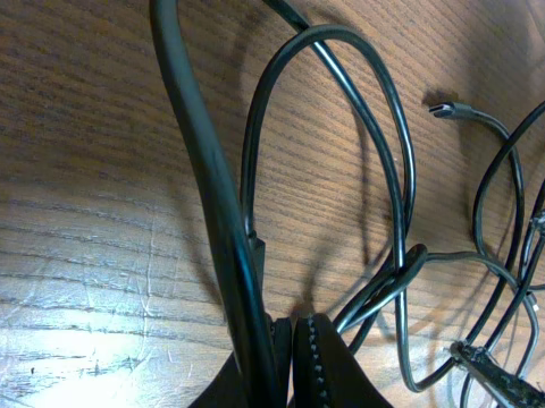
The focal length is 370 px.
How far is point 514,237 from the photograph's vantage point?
244 mm

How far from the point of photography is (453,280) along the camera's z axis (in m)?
0.22

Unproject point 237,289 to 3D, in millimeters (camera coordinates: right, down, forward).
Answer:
(-6, 15, 63)

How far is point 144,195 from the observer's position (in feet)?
0.39

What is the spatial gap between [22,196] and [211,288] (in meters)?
0.07

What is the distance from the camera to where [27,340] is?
0.371ft

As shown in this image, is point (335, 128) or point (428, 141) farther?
point (428, 141)

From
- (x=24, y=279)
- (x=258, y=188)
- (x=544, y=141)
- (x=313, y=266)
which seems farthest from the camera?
(x=544, y=141)

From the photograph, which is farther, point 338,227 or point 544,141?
point 544,141

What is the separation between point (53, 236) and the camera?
109 millimetres

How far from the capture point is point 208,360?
0.483 feet

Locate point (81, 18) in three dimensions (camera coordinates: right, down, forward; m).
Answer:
(-0.050, -0.049, 0.098)

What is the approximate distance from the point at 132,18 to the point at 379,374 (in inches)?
8.24

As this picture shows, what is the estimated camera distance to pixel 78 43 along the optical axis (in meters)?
0.10

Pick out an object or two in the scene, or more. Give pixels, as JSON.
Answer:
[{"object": "black cables", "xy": [204, 170]}]

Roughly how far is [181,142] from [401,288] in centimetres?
12.2

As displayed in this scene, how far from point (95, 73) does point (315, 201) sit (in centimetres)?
8.9

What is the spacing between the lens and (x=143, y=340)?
0.431ft
